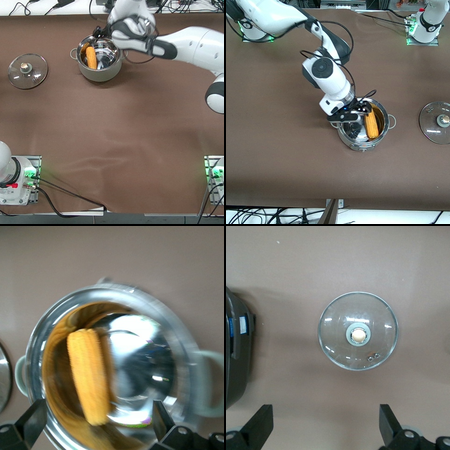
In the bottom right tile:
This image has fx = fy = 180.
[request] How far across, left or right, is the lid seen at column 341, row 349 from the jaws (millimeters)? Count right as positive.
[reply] +20
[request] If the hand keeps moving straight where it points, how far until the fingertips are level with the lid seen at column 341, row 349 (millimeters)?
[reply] 402
